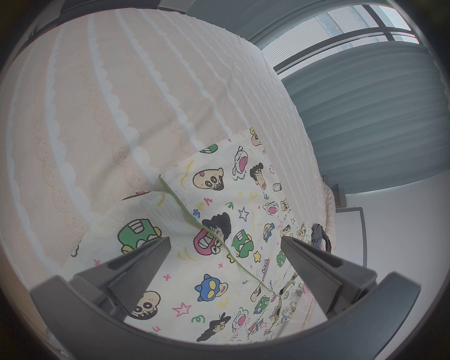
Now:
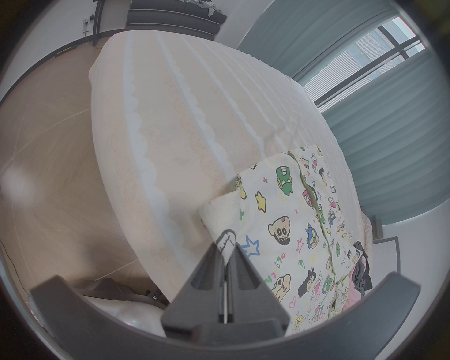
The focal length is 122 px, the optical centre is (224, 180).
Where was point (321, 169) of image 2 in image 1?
[257, 165]
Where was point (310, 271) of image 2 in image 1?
[215, 319]
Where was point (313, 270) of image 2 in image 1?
[223, 315]
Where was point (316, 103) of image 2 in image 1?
[276, 67]
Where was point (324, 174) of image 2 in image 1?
[262, 171]
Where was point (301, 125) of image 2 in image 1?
[229, 99]
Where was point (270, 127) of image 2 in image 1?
[124, 137]
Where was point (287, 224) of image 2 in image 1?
[151, 301]
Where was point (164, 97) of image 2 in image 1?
out of view
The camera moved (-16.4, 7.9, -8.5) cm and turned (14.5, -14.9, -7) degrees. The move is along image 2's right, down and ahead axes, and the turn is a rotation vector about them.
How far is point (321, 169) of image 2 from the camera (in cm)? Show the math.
Match in image 1: (257, 165)
Lens distortion: too large to triangulate
Estimated depth ≈ 30.3 cm
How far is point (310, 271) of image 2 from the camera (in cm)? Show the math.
Match in image 1: (215, 319)
Lens distortion: too large to triangulate
Estimated depth ≈ 15.0 cm
